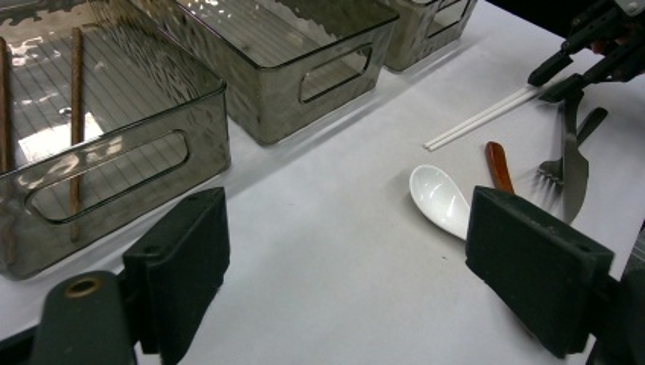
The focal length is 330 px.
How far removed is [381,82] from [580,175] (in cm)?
20.3

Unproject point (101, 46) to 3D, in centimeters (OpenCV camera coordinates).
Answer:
(-22.0, -13.6, 32.7)

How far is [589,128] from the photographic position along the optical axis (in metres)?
0.341

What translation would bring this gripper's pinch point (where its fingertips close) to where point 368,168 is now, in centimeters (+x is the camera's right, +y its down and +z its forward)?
(3.0, -1.9, 16.5)

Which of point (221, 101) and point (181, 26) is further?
point (181, 26)

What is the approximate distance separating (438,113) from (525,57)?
0.201 meters

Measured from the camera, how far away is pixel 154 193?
0.708 ft

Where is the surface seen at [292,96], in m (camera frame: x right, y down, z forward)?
(-0.021, -0.066, 0.253)

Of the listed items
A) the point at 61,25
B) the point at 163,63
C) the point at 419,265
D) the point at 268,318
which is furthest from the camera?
the point at 61,25

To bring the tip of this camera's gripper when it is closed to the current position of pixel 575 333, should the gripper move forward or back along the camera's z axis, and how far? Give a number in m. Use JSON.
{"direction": "back", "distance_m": 0.046}

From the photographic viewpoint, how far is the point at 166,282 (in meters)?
0.063

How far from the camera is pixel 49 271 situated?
194mm

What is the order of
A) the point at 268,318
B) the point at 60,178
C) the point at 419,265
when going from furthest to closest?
1. the point at 419,265
2. the point at 268,318
3. the point at 60,178

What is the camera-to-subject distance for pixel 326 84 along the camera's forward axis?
1.095 ft

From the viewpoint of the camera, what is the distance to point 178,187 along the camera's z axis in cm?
22.8

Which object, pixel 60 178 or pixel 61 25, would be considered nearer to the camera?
pixel 60 178

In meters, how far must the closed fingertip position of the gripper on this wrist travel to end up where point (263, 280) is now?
0.121

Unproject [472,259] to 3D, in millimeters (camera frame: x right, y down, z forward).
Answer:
(44, 22, 94)

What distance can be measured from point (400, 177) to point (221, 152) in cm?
14.5

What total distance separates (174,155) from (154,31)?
9.4 cm

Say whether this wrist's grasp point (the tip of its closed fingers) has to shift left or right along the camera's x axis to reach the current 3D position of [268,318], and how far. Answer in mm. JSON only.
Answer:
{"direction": "left", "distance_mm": 42}

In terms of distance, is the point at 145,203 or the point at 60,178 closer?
the point at 60,178

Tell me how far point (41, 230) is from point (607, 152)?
1.551 feet

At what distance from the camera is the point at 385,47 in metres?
0.305

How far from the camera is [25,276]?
186mm

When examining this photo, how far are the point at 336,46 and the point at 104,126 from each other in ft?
0.645

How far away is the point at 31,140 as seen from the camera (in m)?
0.247
